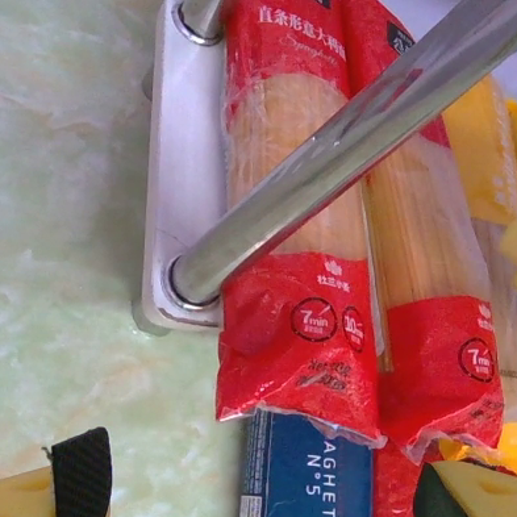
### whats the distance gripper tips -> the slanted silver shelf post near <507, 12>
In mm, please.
97 mm

